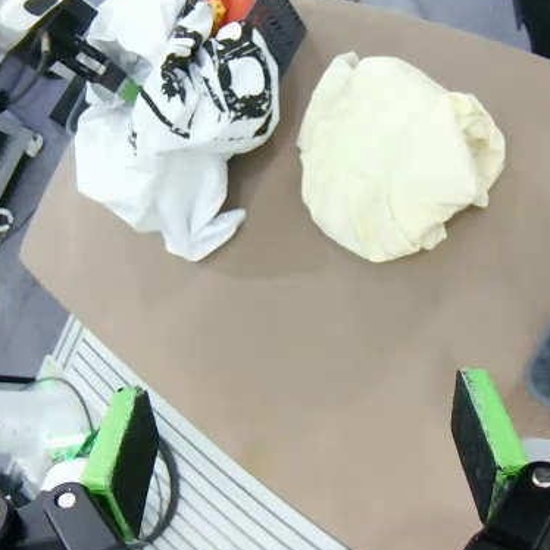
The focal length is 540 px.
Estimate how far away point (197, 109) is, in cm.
53.4
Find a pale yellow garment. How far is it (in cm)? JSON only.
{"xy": [402, 152], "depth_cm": 54.0}
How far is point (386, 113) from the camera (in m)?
0.55
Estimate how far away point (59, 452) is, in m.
0.82
